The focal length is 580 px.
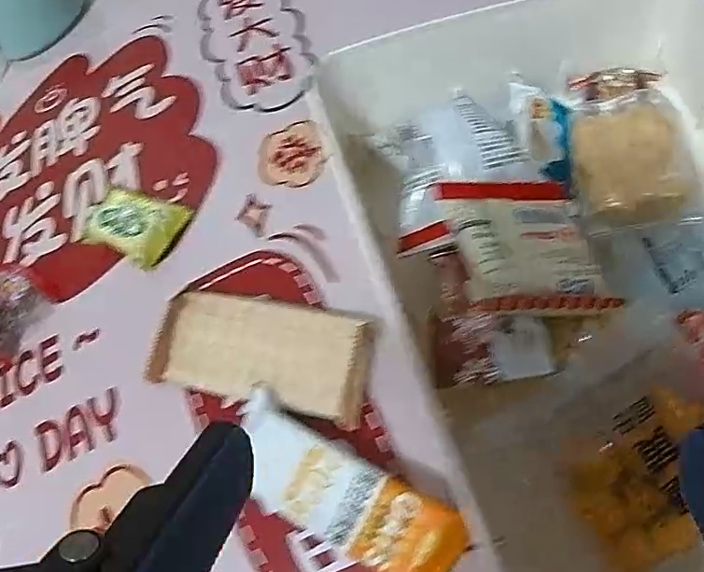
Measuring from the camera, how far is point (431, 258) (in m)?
0.277

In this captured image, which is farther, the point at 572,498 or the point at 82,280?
the point at 82,280

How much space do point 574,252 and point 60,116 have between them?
0.454 meters

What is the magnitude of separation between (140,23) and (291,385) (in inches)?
16.52

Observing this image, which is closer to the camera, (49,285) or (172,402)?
(172,402)

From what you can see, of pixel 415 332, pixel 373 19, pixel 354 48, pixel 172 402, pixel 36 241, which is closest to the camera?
pixel 415 332

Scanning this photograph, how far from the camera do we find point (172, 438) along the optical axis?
0.304 metres

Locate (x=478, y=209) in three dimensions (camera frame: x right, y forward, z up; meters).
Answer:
(0.058, 0.258, 0.035)

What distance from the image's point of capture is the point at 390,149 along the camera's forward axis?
1.017 ft

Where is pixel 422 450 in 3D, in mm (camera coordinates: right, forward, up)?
(33, 273, -81)

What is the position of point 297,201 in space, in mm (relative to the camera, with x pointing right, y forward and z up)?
(-35, 358, 53)

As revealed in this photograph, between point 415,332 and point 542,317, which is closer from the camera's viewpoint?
point 542,317

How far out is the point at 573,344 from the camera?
23.3 centimetres

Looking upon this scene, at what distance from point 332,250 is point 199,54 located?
0.245 m

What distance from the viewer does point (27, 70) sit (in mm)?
524

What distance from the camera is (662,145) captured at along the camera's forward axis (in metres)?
0.262

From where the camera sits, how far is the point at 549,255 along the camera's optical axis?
24.1 cm

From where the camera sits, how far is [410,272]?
0.914 ft

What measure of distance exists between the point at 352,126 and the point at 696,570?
292 millimetres

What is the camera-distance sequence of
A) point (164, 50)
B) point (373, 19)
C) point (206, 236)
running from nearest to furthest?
point (206, 236), point (373, 19), point (164, 50)

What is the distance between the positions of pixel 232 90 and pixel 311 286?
0.190 m

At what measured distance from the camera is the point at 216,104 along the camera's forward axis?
41.9cm

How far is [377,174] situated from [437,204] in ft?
0.181
